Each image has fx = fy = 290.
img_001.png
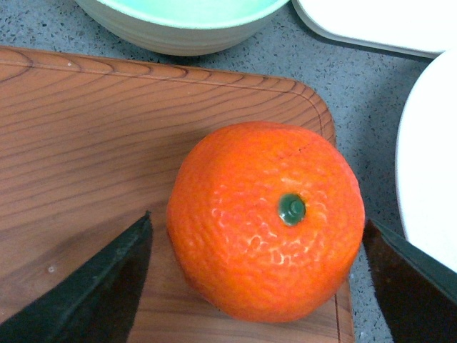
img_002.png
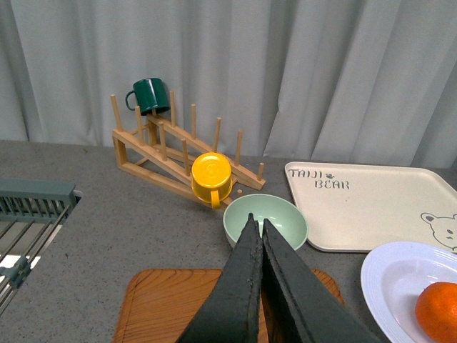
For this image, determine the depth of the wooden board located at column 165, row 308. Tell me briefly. Looks like 373 mm.
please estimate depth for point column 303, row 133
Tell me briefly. It's roughly 716 mm from the lens.
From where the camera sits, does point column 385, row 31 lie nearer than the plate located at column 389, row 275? nope
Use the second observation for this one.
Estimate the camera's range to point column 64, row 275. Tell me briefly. Estimated at 420 mm.
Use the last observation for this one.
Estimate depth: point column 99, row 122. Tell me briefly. Roughly 715 mm from the viewpoint.
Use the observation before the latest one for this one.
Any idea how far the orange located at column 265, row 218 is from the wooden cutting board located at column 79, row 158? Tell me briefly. Straight line: 103 mm.
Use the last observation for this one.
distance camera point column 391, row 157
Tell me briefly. Estimated at 736 mm.
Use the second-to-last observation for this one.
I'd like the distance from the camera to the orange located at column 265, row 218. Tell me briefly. I'd estimate 78 mm.
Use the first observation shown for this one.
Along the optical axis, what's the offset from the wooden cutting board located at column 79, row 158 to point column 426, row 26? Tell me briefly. by 89 mm
